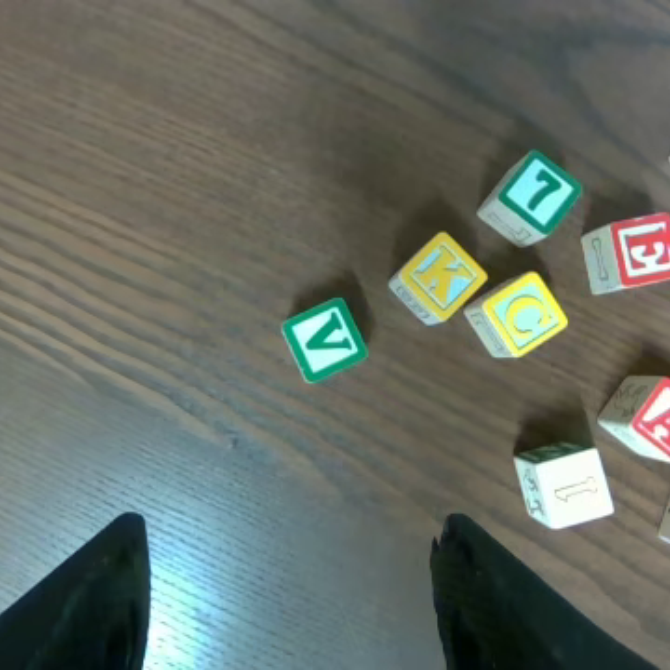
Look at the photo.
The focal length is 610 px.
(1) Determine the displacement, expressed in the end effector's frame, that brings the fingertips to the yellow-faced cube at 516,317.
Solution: You'd move 10.3 centimeters right, 3.9 centimeters down and 17.6 centimeters forward.
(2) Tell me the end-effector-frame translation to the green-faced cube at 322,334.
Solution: The fingertips will meet the green-faced cube at 322,334 after a gripper-frame move of 1.6 centimeters right, 4.6 centimeters down and 17.2 centimeters forward.
